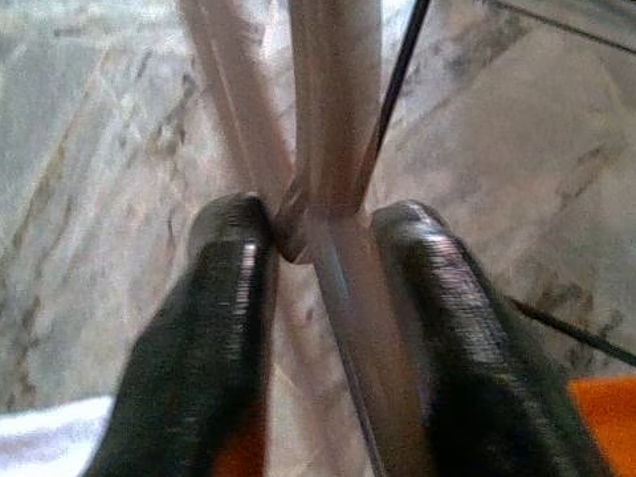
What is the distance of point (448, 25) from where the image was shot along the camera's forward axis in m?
1.08

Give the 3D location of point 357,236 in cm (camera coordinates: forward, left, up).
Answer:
(9.3, -0.7, 0.0)

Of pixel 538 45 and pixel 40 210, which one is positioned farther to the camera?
pixel 538 45

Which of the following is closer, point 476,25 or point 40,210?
point 40,210

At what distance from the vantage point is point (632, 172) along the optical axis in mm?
955

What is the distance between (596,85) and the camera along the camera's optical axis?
102.6 centimetres

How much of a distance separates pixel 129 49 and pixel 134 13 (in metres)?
0.10

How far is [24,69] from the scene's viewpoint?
101.2 centimetres

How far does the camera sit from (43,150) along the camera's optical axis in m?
0.94

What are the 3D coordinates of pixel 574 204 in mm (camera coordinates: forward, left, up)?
(929, -445, 58)

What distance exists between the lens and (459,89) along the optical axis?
1.02 meters

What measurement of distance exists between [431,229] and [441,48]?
106.8cm

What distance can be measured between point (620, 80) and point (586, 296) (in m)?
0.46

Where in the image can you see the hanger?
[321,70]

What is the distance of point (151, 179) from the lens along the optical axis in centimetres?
92.2

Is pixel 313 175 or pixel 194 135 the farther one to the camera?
pixel 194 135

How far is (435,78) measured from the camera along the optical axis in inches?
40.41

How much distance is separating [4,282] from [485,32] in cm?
100.0
